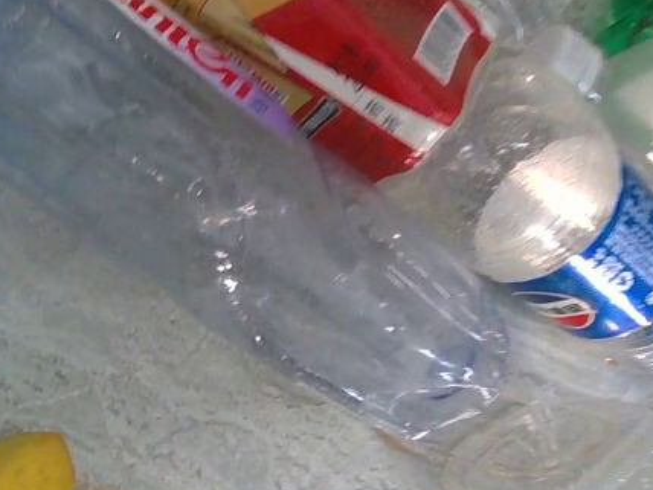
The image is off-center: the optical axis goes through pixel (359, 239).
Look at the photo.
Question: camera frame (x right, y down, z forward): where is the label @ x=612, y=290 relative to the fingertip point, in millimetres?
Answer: (76, -19, 89)

